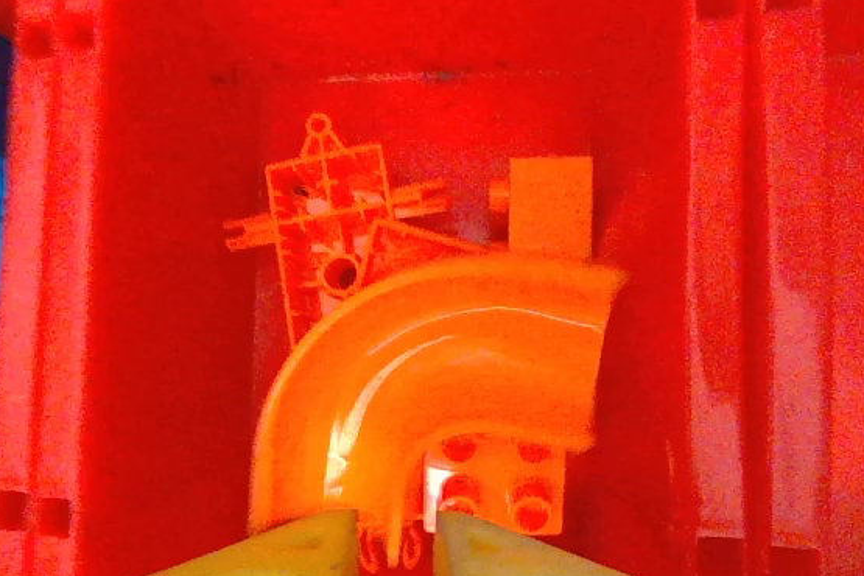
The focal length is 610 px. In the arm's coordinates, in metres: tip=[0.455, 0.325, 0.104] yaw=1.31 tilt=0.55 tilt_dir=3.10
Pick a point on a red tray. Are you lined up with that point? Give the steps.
Red tray: pixel (723, 94)
Spot straight below the gripper: (422, 485)
Offset right in the image ≈ 0.051 m
Offset up in the image ≈ 0.069 m
Image right, in the arm's axes = (cos(yaw), sin(yaw)) = (cos(1.31), sin(1.31)) = (0.258, 0.966)
Image up, in the arm's axes = (-sin(yaw), cos(yaw)) = (-0.966, 0.258)
Move = offset right × image right + offset up × image up = 0.051 × (0.258, 0.966) + 0.069 × (-0.966, 0.258) = (-0.053, 0.067) m
Goal = tip + move = (0.455, 0.325) + (-0.053, 0.067) = (0.402, 0.392) m
Distance to move = √((-0.053)² + 0.067²) = 0.085 m
Lined up (within 0.02 m)? 0.085 ≥ 0.02, so no
